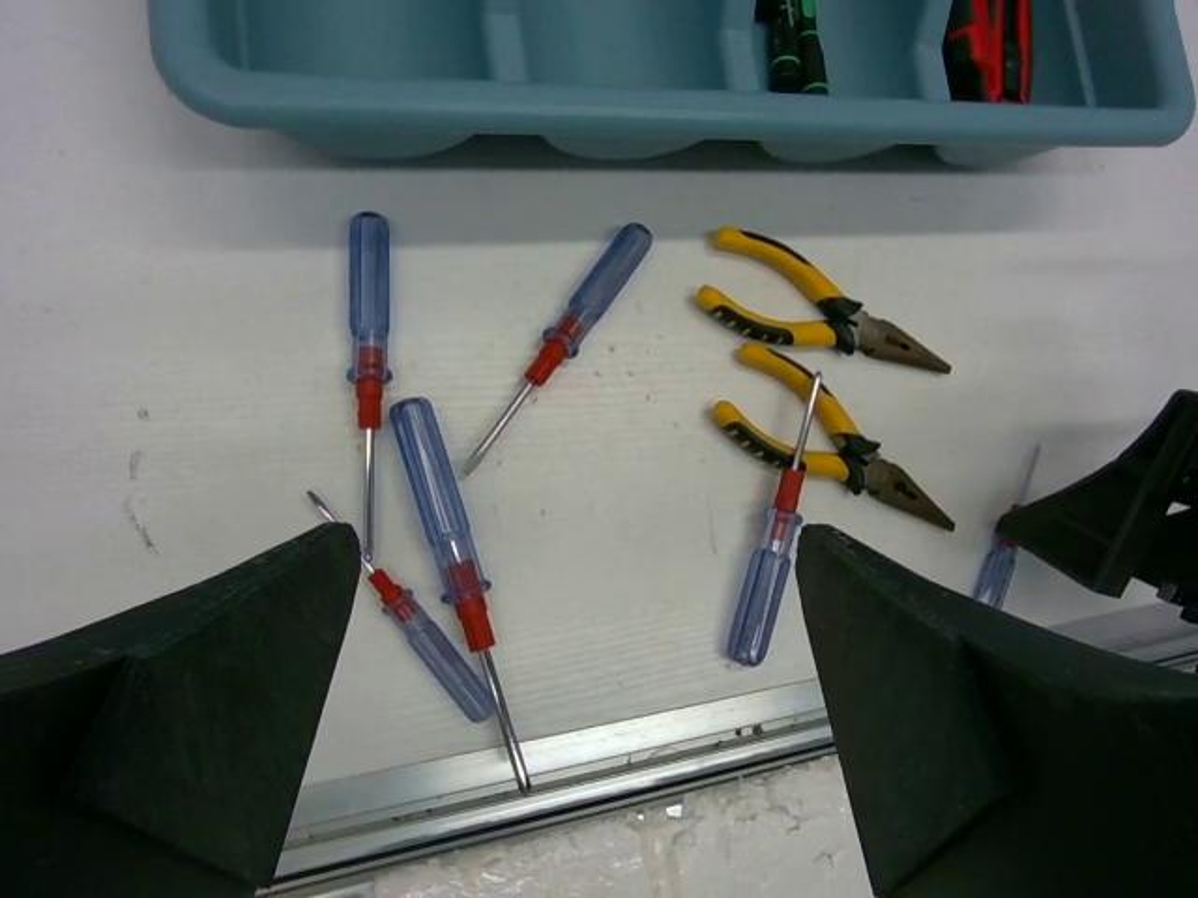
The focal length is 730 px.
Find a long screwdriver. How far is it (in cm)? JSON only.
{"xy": [414, 420], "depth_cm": 33.2}
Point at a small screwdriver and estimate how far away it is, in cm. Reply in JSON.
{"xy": [626, 253], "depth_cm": 37.3}
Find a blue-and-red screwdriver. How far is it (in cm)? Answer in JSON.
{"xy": [367, 375], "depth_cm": 32.9}
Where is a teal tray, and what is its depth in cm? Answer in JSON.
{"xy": [339, 79], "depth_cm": 26.6}
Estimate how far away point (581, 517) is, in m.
0.363
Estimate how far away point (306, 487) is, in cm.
32.9
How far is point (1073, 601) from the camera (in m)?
0.444
